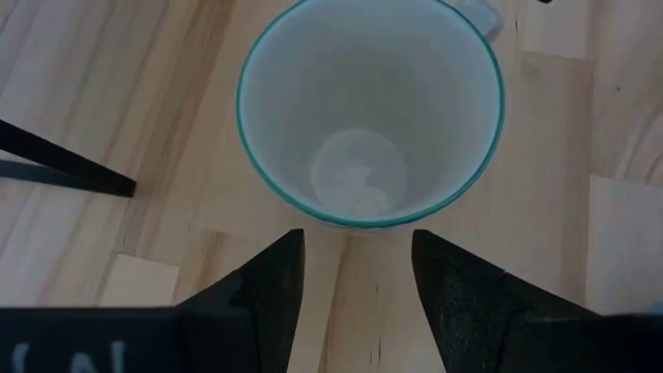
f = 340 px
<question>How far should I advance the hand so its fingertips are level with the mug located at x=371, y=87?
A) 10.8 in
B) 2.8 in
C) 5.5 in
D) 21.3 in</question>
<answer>B</answer>
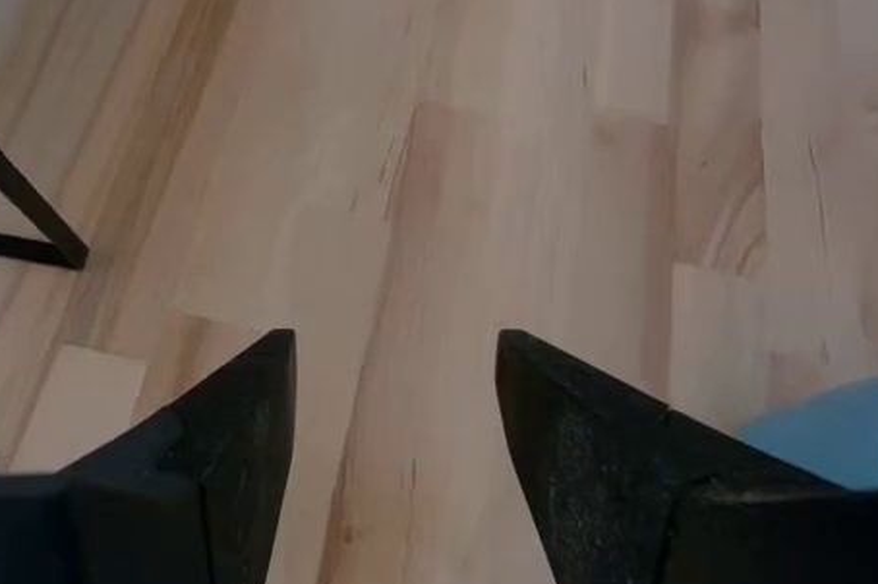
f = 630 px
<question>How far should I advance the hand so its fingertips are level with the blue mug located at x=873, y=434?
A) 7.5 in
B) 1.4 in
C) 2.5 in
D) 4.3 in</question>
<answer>C</answer>
